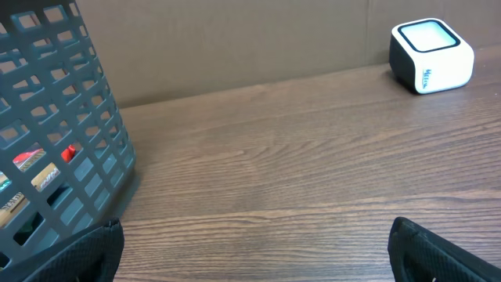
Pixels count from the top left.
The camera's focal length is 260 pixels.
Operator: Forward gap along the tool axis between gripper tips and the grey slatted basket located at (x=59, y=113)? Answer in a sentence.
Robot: Depth-wise, along the approach, the grey slatted basket lies in front of the fingers by 157 millimetres.
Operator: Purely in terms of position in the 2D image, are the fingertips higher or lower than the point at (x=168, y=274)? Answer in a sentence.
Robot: The fingertips are higher in the 2D image.
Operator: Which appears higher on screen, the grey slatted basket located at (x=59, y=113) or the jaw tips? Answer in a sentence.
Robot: The grey slatted basket located at (x=59, y=113) is higher in the shot.
